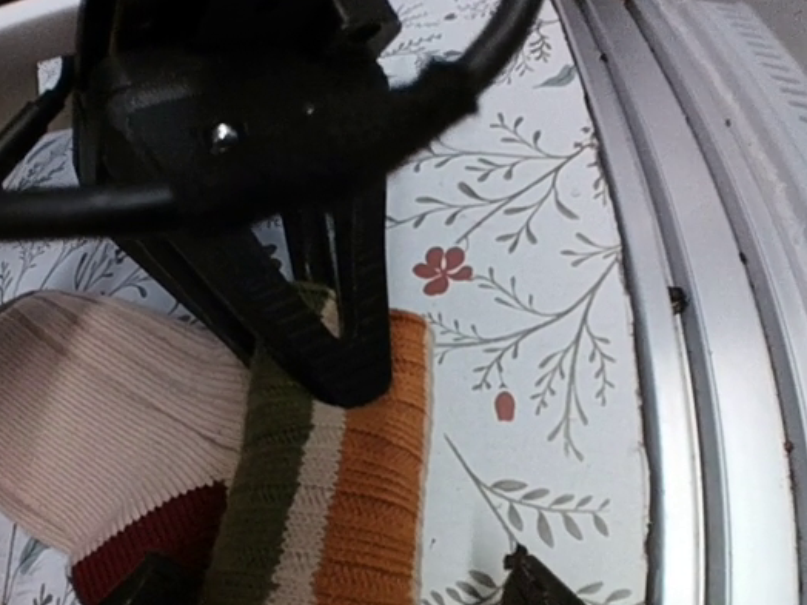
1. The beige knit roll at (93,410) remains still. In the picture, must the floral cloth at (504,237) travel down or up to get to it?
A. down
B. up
A. down
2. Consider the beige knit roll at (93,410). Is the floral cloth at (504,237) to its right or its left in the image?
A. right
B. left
A. right
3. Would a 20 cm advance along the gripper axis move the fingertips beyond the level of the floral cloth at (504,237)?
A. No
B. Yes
B. Yes
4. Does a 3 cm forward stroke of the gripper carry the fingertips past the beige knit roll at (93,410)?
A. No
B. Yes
A. No
